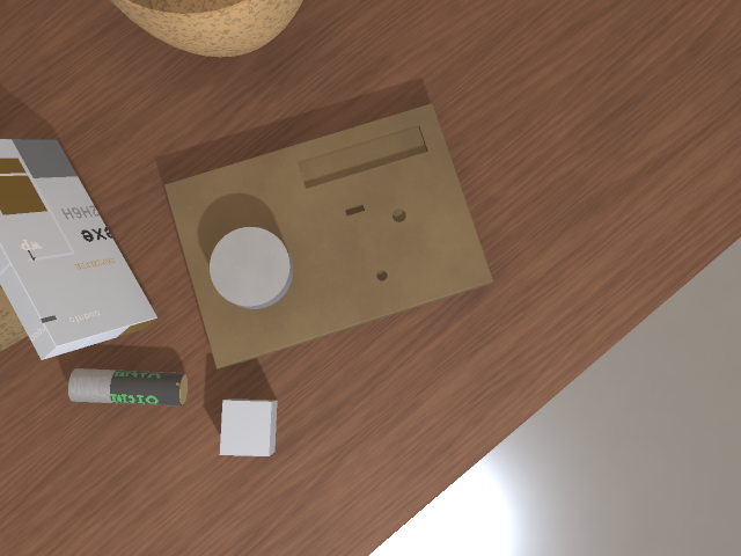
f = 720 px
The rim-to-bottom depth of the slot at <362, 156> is 0.4 cm.
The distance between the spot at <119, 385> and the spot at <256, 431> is 9.1 cm.
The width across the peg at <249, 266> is 5.0 cm.
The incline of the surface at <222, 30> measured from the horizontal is 85°.
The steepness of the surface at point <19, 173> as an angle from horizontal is 58°.
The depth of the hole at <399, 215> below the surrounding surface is 0.4 cm.
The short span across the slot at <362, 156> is 1.9 cm.
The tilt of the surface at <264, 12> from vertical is 4°.
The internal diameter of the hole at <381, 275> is 0.7 cm.
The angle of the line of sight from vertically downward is 8°.
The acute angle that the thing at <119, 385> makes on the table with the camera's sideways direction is 2°.
